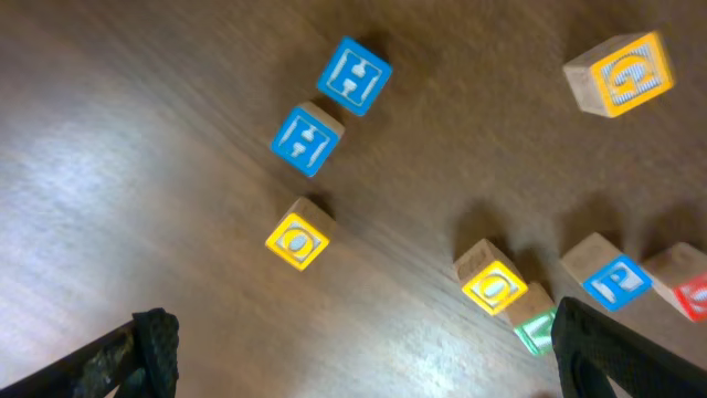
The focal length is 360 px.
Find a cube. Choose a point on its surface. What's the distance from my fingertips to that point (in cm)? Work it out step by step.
Where the fingertips would meet: at (350, 327), depth ≈ 9.5 cm
Cube: at (620, 75), depth ≈ 17.6 cm
Ahead = object depth − fingertip depth = 17.6 − 9.5 = 8.1 cm
Right of the fingertips ≈ 13.3 cm
Down from the fingertips ≈ -9.5 cm
Total distance = √(ahead² + right² + down²) = √(8.1² + 13.3² + (-9.5)²) = 18.2 cm
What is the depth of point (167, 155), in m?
0.25
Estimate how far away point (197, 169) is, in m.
0.25
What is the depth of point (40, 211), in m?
0.27
